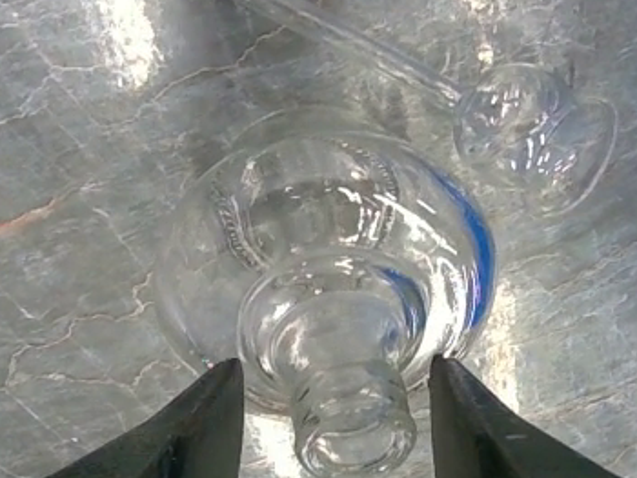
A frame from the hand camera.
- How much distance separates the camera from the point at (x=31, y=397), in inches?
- 9.2 in
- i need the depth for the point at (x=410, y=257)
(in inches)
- 6.0 in
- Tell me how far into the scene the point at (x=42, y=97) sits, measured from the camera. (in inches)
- 7.1 in
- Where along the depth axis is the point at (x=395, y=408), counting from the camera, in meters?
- 0.133 m
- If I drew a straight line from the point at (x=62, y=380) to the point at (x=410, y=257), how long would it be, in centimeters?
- 13.5 cm
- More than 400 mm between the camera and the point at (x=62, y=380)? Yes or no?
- No
